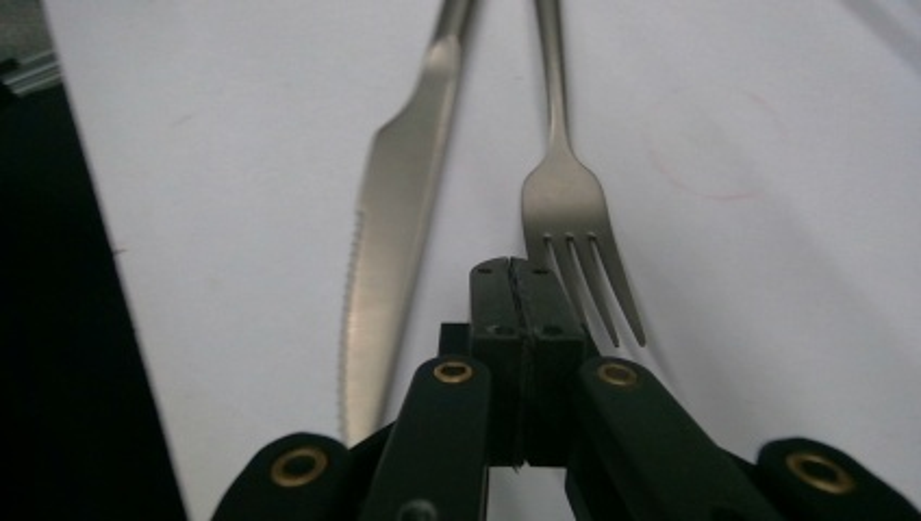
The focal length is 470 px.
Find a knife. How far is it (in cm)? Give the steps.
Position in the image: (407, 146)
Edge pixels: (358, 210), (426, 225)
Size in pixels = sqrt((426 - 358)^2 + (225 - 210)^2) = 70 px
Real size: about 2.0 cm
Distance = focal length * real size / size in pixels = 470 * 2.0 / 70 = 13.4 cm
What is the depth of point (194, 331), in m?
0.126
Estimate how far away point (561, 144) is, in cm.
13.7
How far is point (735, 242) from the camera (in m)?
0.124
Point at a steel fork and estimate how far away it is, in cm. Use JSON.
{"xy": [563, 207], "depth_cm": 13.0}
